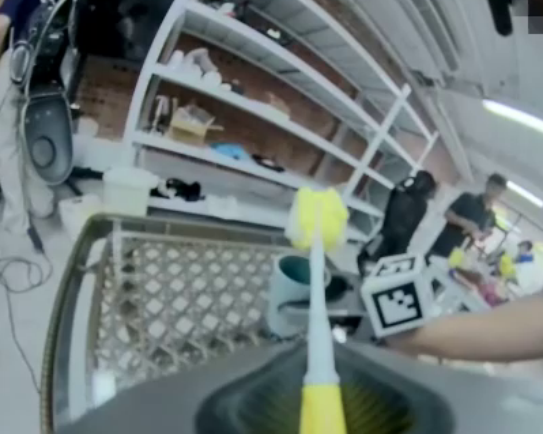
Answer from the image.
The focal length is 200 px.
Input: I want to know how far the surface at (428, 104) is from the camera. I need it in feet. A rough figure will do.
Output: ~8 ft
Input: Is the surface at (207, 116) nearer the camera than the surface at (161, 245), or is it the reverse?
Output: the surface at (161, 245)
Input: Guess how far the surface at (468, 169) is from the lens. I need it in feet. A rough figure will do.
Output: ~11 ft
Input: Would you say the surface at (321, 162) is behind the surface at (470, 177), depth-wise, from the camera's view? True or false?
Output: false
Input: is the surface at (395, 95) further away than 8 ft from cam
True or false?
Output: false
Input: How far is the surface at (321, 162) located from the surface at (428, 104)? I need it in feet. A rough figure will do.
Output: ~6 ft
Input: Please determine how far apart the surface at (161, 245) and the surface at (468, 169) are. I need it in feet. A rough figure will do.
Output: ~18 ft
